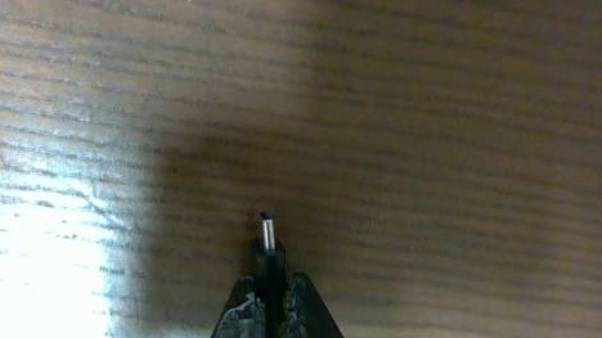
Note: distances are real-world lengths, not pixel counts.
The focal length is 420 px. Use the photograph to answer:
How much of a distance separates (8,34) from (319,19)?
0.07 meters

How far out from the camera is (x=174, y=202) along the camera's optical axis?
0.302ft

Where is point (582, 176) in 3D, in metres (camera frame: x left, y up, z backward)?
(-0.073, -0.002, -0.115)

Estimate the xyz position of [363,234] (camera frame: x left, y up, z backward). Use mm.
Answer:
(-15, -16, -104)

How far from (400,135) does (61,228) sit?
80 mm

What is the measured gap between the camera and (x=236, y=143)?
93 millimetres

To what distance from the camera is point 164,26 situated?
86 mm

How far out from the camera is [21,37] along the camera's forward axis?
0.262ft

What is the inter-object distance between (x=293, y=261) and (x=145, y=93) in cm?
5.2

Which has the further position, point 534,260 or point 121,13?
point 534,260

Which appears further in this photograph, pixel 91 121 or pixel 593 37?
pixel 593 37

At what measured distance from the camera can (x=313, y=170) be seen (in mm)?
98

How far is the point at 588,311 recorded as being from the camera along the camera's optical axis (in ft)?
0.40

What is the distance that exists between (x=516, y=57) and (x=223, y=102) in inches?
2.85

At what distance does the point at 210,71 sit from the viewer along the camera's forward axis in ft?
0.29

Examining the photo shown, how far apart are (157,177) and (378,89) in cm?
5.5

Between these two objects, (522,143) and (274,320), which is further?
(522,143)

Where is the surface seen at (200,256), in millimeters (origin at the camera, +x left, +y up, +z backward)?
(23, -20, -95)

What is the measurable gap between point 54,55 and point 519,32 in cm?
10.7

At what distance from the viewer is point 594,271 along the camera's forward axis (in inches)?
4.75

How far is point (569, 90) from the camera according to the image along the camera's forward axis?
11.1cm
